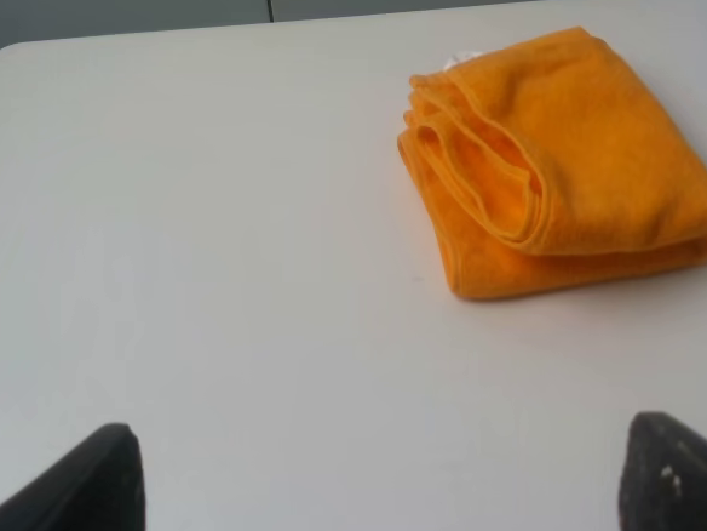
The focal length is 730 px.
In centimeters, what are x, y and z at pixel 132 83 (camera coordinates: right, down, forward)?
(-18.3, -15.1, 61.2)

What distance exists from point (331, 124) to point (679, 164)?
0.828ft

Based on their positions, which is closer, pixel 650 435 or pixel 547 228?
pixel 650 435

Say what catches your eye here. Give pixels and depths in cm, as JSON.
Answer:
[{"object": "towel", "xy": [565, 159], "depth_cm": 45.2}]

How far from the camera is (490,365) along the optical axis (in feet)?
1.426

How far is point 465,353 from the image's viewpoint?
440 millimetres

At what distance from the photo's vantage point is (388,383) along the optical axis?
427mm

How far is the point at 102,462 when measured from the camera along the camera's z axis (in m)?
0.096

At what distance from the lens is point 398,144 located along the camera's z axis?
52.9 cm

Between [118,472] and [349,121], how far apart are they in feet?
1.629

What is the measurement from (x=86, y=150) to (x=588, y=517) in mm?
426

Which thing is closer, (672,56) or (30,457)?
(30,457)

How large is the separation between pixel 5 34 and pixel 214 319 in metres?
0.488

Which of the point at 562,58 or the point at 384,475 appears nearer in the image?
the point at 384,475

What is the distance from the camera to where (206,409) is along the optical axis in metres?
0.418

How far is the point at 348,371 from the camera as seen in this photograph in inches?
17.05

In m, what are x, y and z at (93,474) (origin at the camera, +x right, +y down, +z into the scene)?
(-0.033, 0.026, 0.094)

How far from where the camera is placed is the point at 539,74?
51.2 centimetres
